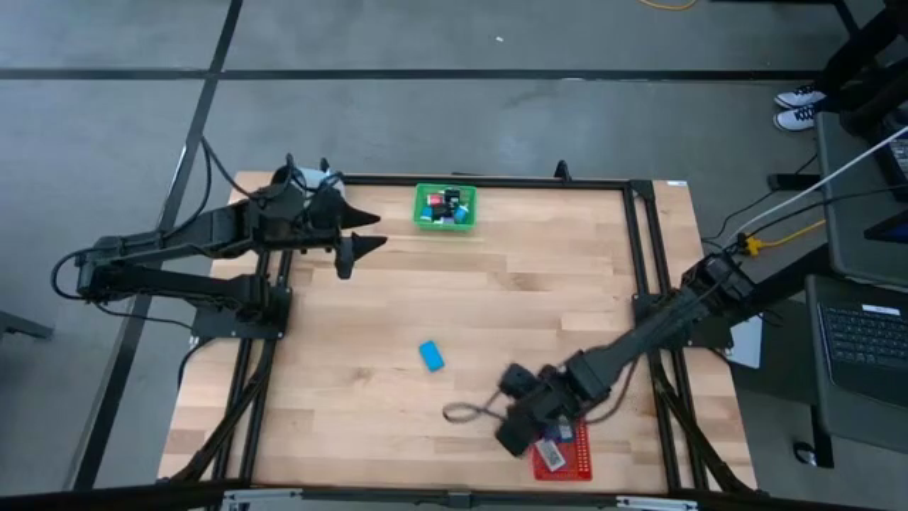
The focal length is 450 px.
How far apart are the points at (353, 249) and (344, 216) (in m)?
0.114
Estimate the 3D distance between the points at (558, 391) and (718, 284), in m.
0.285
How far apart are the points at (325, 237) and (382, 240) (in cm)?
9.6
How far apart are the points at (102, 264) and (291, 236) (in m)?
0.277
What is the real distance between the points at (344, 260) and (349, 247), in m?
0.024
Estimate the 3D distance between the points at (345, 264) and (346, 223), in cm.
13.3
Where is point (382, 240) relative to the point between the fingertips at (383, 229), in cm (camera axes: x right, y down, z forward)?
0.2, 2.1, -2.9
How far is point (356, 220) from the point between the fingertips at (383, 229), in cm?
5.2
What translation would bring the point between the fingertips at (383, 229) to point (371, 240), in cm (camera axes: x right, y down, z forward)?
-1.4, 2.2, -4.8
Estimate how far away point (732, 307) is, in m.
0.638
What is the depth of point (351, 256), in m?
0.702
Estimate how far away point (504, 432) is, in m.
0.762
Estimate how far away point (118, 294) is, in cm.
75.0
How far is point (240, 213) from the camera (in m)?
0.702
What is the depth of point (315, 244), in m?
0.742
